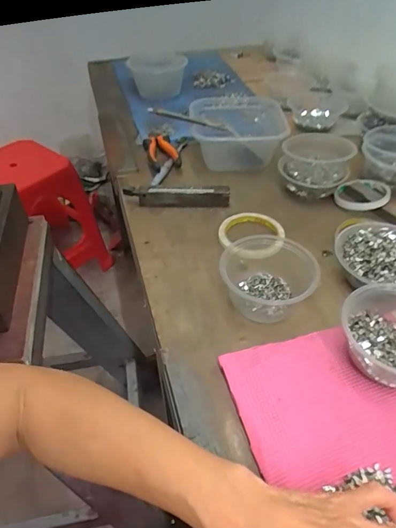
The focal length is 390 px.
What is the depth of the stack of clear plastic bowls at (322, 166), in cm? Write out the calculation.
Endpoints: (277, 165), (349, 164)
Real span ~ 12.2 cm
Span in the image = sqrt((349 - 277)**2 + (165 - 164)**2) = 72 px
Depth = focal length * real span / span in the image = 390 * 12.2 / 72 = 66.1 cm
